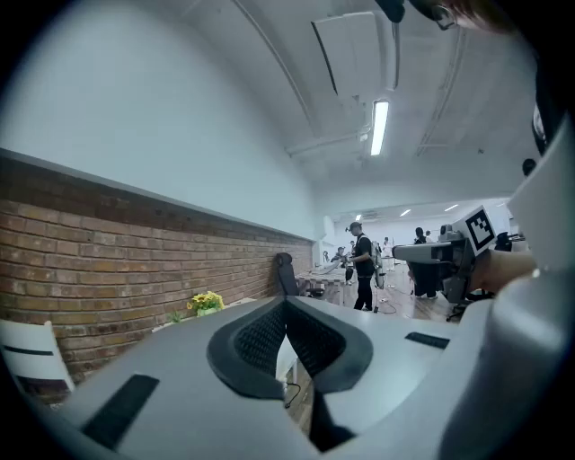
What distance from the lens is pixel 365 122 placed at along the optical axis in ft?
5.23

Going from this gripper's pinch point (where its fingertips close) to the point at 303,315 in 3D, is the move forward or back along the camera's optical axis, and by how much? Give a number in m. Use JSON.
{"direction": "back", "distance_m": 0.026}

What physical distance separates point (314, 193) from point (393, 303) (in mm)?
3294

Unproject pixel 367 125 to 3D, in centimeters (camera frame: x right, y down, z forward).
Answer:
(118.7, -150.7, 146.2)

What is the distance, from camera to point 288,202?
1909 mm

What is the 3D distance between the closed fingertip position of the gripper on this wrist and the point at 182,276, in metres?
0.85

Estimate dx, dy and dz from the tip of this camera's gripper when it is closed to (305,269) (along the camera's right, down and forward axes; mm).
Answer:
(423, 754, 2570)

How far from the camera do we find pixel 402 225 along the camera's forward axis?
13.722ft

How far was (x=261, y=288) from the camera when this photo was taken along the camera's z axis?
1.34 m

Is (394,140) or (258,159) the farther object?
(394,140)

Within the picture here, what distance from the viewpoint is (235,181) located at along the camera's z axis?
967 mm

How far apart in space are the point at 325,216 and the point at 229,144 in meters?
2.95

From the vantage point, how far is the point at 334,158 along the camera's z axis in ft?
8.73

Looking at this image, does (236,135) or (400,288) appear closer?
(236,135)

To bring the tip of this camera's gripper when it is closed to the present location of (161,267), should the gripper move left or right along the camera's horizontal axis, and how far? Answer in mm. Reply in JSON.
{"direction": "left", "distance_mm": 659}

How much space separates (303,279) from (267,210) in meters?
1.24

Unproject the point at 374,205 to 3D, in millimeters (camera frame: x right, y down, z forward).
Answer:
(2150, -603, 2847)

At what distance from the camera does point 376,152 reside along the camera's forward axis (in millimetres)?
2107

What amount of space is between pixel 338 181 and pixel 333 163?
0.61 meters

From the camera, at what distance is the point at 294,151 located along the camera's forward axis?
2.08 meters

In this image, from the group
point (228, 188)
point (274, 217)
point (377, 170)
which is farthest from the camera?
point (377, 170)

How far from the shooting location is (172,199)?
55.3cm

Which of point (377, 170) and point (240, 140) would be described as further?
point (377, 170)

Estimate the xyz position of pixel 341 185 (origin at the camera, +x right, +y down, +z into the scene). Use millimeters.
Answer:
(1498, -1167, 3245)

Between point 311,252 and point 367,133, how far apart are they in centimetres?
268.0

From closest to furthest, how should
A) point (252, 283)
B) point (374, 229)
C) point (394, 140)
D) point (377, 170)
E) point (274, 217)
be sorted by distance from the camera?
point (252, 283) < point (274, 217) < point (394, 140) < point (377, 170) < point (374, 229)

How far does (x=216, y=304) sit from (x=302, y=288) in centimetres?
174.3
